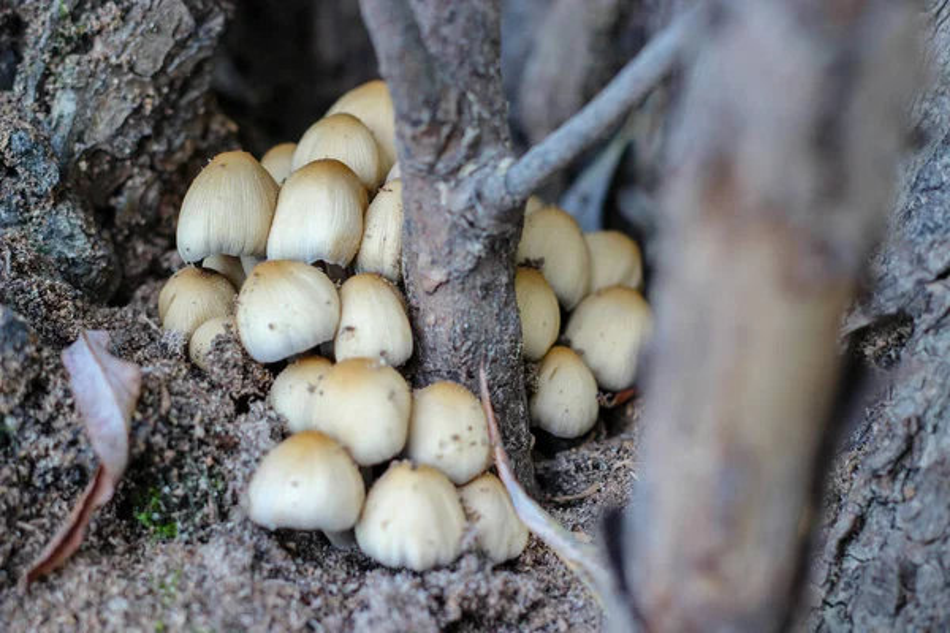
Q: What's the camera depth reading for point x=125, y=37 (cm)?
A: approx. 35.0 centimetres
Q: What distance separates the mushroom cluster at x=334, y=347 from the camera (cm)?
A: approx. 30.0 centimetres
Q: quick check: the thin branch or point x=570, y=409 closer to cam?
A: the thin branch
